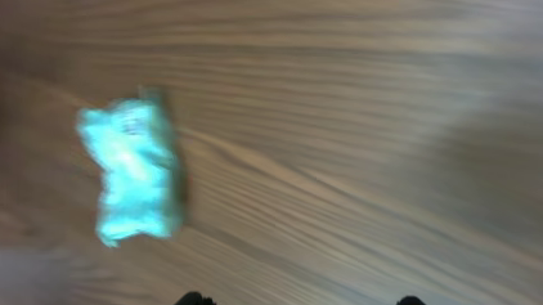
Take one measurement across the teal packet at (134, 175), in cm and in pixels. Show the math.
Actual size ~ 10.6 cm
Opposite edges: (120, 101), (145, 233)
Size in the image = sqrt((145 - 120)**2 + (233 - 101)**2) = 134 px
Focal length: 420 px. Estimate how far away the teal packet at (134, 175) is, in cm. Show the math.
Distance from the camera = focal length * actual size / size in the image = 420 * 10.6 / 134 = 33.2 cm
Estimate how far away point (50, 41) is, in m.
0.382
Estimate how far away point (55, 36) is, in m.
0.379
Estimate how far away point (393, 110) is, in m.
0.259
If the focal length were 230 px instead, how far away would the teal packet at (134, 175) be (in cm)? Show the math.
Distance from the camera = focal length * actual size / size in the image = 230 * 10.6 / 134 = 18.2 cm
